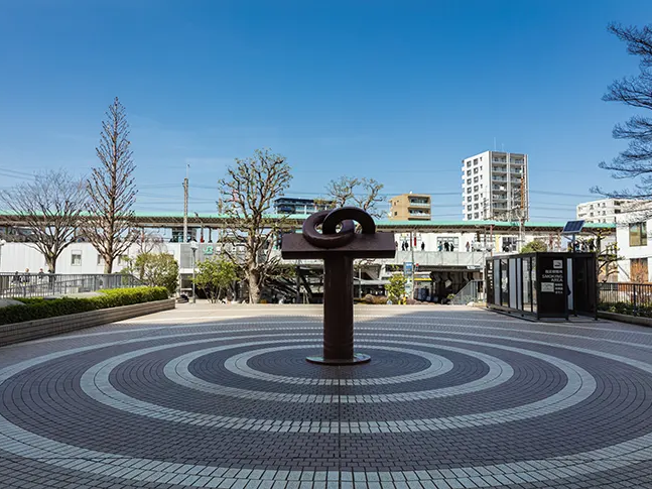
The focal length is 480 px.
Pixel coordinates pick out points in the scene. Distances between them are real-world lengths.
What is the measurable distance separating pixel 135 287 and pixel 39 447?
17.9 m

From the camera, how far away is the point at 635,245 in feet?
138

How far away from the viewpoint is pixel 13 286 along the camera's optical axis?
1502 cm

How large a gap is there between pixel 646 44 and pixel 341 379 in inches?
549

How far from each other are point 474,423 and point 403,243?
54761 millimetres

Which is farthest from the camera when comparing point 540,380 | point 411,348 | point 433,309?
point 433,309

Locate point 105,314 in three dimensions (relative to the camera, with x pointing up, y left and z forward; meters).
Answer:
(-2.45, 7.76, 17.23)

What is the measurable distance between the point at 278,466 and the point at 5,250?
5374 cm

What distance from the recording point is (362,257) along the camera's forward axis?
10.0m

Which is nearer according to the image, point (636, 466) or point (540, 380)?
point (636, 466)

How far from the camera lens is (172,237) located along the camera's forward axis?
65653mm

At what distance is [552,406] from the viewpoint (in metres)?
6.58

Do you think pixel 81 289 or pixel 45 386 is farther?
pixel 81 289

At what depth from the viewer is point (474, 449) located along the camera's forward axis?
5044 mm

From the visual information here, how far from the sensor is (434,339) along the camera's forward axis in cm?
1327

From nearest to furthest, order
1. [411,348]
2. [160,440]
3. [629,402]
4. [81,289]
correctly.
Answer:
[160,440] < [629,402] < [411,348] < [81,289]

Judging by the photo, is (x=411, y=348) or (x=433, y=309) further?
(x=433, y=309)

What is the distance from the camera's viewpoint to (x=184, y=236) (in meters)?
46.8

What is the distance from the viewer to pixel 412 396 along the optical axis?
284 inches

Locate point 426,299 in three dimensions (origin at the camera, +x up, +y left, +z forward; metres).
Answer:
(-5.90, -10.74, 50.86)

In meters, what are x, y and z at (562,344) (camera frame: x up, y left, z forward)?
(-2.58, -6.13, 12.26)

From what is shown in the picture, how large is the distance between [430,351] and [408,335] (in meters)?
2.98

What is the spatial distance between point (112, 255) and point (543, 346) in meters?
21.6
